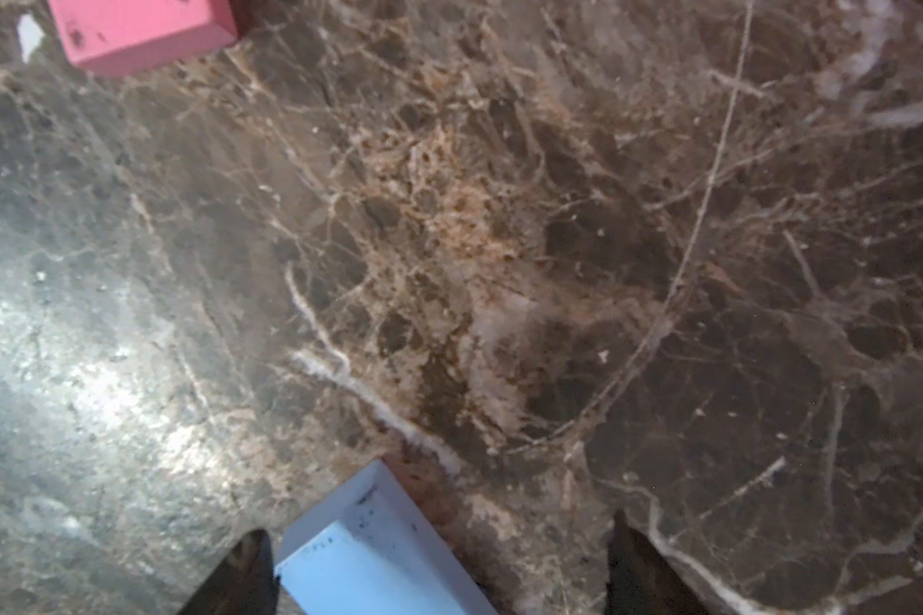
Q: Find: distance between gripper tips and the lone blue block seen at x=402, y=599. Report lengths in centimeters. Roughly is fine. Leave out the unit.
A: 3
